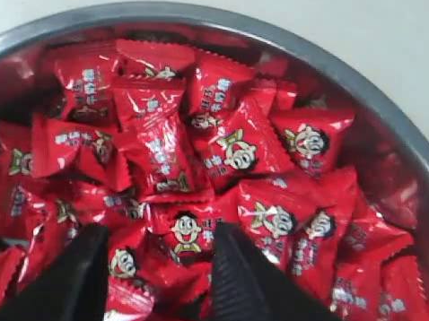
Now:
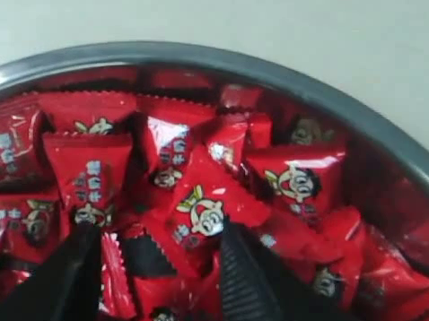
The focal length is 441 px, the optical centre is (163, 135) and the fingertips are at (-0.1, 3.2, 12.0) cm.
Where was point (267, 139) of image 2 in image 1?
[290, 104]
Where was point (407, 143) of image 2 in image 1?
[405, 123]
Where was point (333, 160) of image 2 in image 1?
[342, 126]
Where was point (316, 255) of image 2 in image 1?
[317, 201]
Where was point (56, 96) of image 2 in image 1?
[132, 43]
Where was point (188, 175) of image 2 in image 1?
[233, 120]
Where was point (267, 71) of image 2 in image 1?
[301, 47]
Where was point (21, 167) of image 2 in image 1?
[98, 100]
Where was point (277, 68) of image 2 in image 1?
[307, 44]
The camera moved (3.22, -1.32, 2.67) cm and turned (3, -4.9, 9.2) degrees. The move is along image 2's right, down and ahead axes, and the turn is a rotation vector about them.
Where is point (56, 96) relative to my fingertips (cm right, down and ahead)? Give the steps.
Same point in image 1: (132, 43)
Lens distortion: small
Without the rotation = (132, 43) rotated by (-3, 4.9, -9.2) degrees = (157, 70)
Disparity in x = 157 - 56 = 101 px
Pixels from centre = 157 - 163 = -6 px
Depth = (focal length * move right - pixels from centre * move ahead) / disparity = (441 * 3.22 - (-6) * 2.67) / 101 = (1420.02 - (-16.02)) / 101 = 1436.04 / 101 = 14.2 cm
Right of the camera = (x - centre x) * depth / focal length = (56 - 163) * 14.2 / 441 = -3.4 cm
Down from the camera = (y - centre y) * depth / focal length = (96 - 135) * 14.2 / 441 = -1.3 cm
Offset = (right, down, depth) - fingertips = (-3.4, -1.3, 14.2) - (-0.1, 3.2, 12.0) = (-3.3, -4.5, 2.2) cm
If I closed now, would that point be between the fingertips? no
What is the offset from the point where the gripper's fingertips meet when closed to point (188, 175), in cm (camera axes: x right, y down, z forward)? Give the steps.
Same point in image 1: (233, 120)
Lens distortion: small
Without the rotation = (233, 120) rotated by (-3, 4.9, -9.2) degrees = (271, 129)
Disparity in x = 271 - 188 = 83 px
Pixels from centre = 271 - 163 = 108 px
Depth = (focal length * move right - pixels from centre * move ahead) / disparity = (441 * 3.22 - 108 * 2.67) / 83 = (1420.02 - 288.36) / 83 = 1131.66 / 83 = 13.6 cm
Right of the camera = (x - centre x) * depth / focal length = (188 - 163) * 13.6 / 441 = 0.8 cm
Down from the camera = (y - centre y) * depth / focal length = (175 - 135) * 13.6 / 441 = 1.2 cm
Offset = (right, down, depth) - fingertips = (0.8, 1.2, 13.6) - (-0.1, 3.2, 12.0) = (0.9, -2.0, 1.6) cm
If I closed now, would that point be between the fingertips? no
